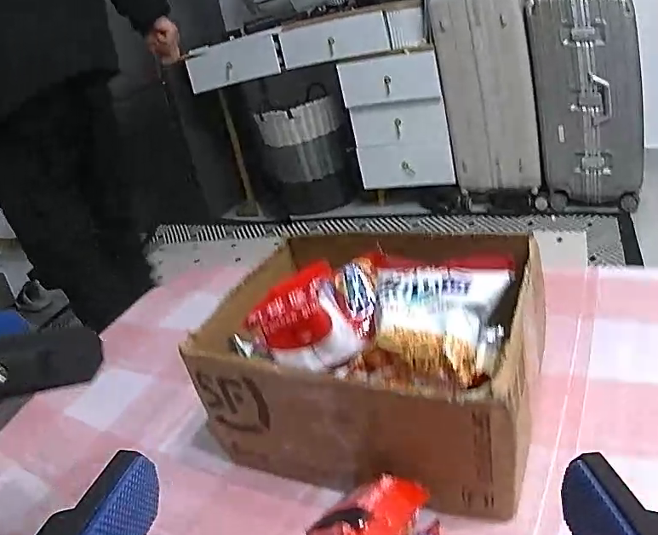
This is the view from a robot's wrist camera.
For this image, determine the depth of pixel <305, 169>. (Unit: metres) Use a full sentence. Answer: The distance from the camera to pixel <305, 169> comes out to 2.33 m.
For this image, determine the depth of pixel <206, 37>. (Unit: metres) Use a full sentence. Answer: The distance from the camera to pixel <206, 37> comes out to 2.52 m.
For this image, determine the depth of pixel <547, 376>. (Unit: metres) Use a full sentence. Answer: The distance from the camera to pixel <547, 376> comes out to 0.40 m.
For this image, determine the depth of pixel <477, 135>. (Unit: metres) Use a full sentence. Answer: The distance from the camera to pixel <477, 135> comes out to 1.94 m.
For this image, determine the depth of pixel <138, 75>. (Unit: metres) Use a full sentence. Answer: The distance from the camera to pixel <138, 75> comes out to 2.37 m.
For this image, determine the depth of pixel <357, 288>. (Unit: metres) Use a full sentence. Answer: The distance from the camera to pixel <357, 288> comes out to 0.37 m.
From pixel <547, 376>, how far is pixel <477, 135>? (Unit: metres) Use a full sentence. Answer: Pixel <547, 376> and pixel <477, 135> are 1.70 m apart.
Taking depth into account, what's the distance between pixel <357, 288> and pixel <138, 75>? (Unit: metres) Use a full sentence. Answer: The Euclidean distance from pixel <357, 288> to pixel <138, 75> measures 2.43 m.
